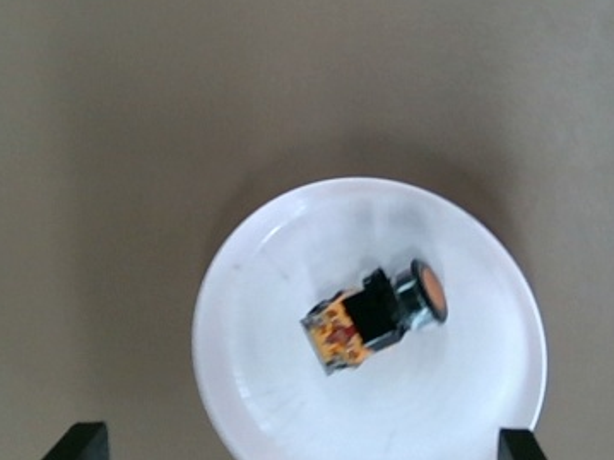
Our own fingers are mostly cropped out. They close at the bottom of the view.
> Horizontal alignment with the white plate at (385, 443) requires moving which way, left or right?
right
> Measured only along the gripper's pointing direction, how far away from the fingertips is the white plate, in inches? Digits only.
7
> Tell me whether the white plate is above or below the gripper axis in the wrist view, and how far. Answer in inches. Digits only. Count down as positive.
4
